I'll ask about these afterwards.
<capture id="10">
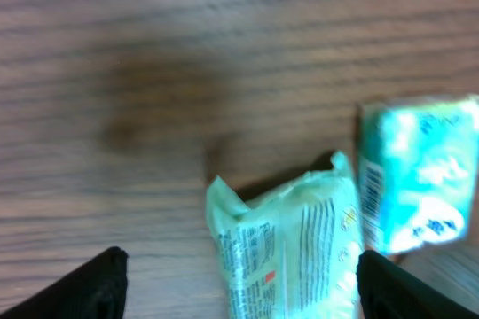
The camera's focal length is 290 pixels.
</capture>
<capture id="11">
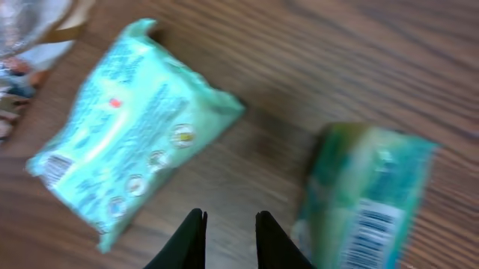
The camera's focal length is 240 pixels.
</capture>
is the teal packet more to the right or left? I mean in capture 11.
left
